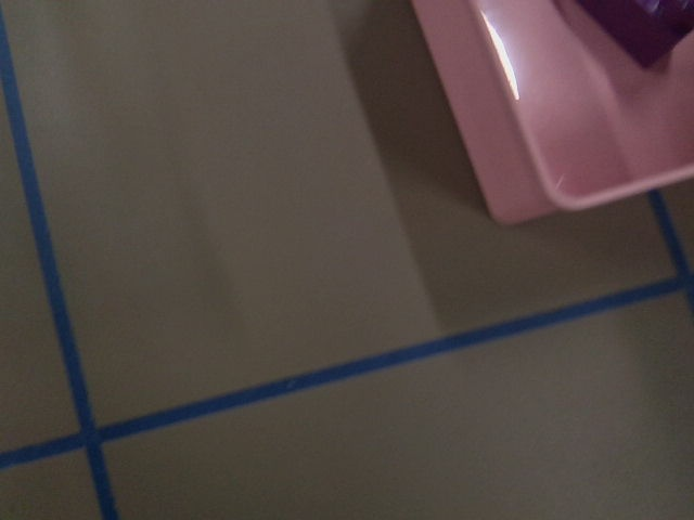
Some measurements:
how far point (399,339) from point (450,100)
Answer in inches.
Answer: 6.5 inches
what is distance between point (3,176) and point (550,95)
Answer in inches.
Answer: 14.9 inches
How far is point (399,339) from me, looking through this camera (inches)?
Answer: 13.1 inches
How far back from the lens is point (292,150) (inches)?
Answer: 13.6 inches
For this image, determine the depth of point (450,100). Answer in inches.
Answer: 13.5 inches
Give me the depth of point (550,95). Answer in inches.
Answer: 14.0 inches
